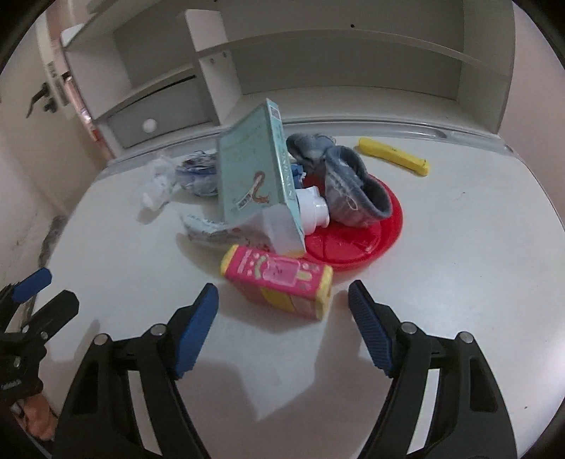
From where this photo was taken, how far away is the pink carton? Don't use digits. -> nine centimetres
Locate a red plate with one point. -> (357, 243)
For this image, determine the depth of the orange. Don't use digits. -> no orange in view
